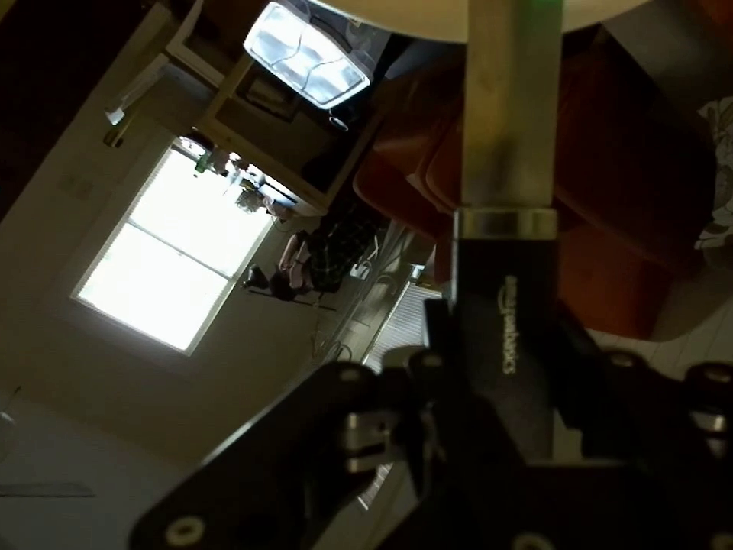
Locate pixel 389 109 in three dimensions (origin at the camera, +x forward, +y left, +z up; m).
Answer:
(3.116, -0.127, 0.920)

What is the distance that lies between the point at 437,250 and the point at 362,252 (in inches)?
34.88

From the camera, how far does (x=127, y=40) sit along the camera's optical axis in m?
3.575

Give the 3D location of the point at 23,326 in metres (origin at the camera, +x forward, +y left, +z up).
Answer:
(3.610, 2.149, -0.324)

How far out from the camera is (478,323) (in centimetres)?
14.9

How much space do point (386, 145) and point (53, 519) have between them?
3.064 meters

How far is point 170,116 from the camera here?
365.5 cm

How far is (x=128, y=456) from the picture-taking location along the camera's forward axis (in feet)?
12.674

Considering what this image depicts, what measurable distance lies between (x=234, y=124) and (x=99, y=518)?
2.754 meters

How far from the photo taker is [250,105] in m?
3.795

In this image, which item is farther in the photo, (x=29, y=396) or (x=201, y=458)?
(x=201, y=458)

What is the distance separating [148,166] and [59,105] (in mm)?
598

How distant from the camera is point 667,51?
1.198 metres

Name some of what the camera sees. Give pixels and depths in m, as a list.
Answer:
- spatula [508,228]: 0.149 m

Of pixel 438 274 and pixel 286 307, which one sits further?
pixel 286 307

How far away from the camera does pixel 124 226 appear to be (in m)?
3.748

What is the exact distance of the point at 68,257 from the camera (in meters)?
3.641

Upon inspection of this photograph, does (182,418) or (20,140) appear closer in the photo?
(20,140)
